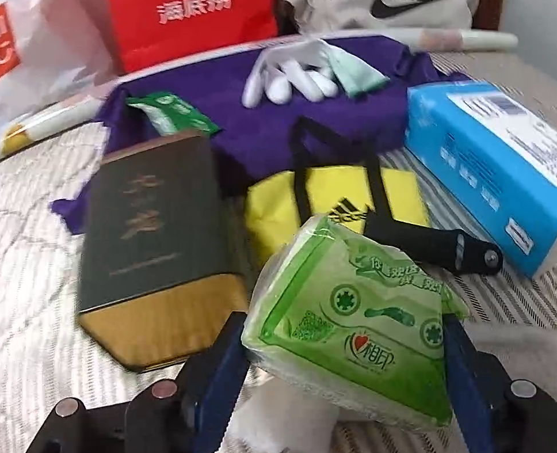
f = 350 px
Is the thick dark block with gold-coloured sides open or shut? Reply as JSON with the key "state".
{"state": "shut"}
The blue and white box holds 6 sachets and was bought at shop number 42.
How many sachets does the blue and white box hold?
The blue and white box holds 6 sachets.
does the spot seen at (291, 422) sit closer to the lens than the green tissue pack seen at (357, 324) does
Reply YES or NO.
NO
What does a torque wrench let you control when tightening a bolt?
It lets you control how much turning force is applied to the bolt.
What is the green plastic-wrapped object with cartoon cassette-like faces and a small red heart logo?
It is a pack of tissues.
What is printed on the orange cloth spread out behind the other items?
The cloth is purple, not orange.
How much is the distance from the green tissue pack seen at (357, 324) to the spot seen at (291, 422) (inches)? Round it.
3 inches
